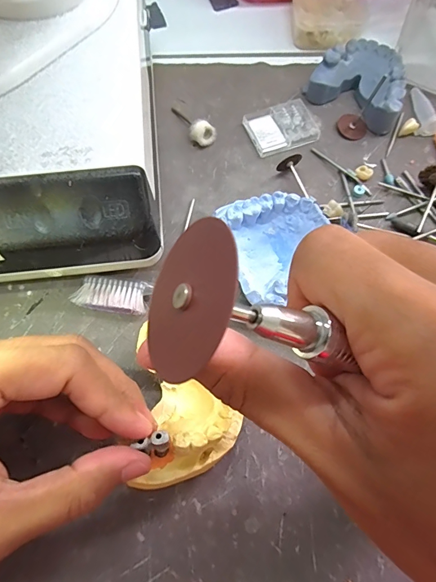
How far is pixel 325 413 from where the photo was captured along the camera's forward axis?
0.327 feet

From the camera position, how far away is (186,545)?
17.6 centimetres

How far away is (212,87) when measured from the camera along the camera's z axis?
285 millimetres

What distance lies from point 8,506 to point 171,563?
0.08 metres

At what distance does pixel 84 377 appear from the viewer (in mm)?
142

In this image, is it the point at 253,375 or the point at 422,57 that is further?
the point at 422,57

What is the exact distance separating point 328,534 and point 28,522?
130mm

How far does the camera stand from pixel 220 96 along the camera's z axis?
0.28m

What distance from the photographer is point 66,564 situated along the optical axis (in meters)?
0.17

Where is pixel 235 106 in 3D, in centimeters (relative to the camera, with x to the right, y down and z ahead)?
(1.2, -13.4, 27.7)

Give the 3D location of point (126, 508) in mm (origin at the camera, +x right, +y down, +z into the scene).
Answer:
(-44, 104, 183)

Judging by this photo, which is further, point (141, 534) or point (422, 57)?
point (422, 57)

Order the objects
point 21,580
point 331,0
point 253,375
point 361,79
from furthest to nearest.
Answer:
point 331,0
point 361,79
point 21,580
point 253,375

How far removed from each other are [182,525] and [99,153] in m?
0.18

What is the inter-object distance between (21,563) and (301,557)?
12.8 cm

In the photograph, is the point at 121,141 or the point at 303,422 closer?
the point at 303,422

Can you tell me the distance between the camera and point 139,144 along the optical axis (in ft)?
0.60

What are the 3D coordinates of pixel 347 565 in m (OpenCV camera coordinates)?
(0.059, 0.124, 0.174)

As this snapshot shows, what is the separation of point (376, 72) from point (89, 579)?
1.133 feet

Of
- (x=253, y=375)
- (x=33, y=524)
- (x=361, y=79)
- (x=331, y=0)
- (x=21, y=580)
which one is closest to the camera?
(x=253, y=375)

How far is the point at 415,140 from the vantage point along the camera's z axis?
0.27 metres

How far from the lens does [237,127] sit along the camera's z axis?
27.0 centimetres
